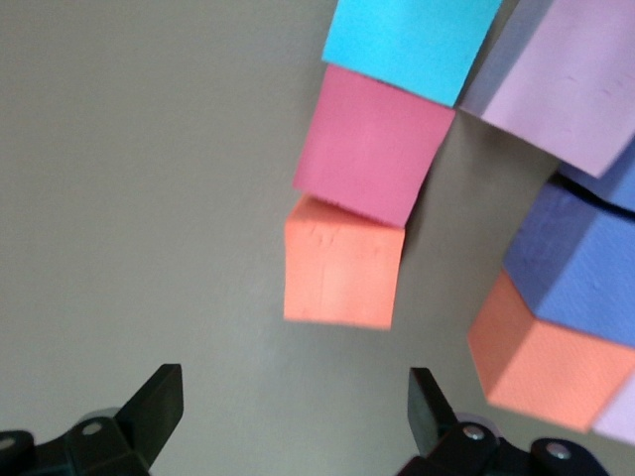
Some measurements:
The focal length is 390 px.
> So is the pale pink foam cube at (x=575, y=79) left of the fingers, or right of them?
Right
